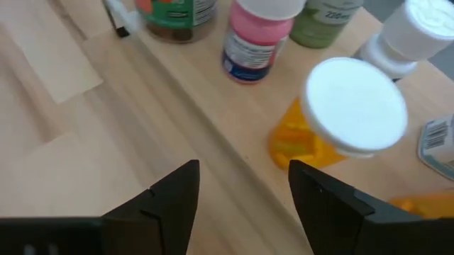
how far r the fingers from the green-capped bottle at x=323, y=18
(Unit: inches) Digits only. 5.0
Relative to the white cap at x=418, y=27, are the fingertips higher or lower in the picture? lower
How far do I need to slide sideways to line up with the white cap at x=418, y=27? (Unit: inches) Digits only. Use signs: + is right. 3.7
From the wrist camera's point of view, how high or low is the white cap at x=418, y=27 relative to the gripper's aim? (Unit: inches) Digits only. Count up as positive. 2.5
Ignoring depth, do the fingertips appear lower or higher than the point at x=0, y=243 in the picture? higher
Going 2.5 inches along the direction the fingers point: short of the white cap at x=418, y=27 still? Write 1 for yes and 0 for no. 0
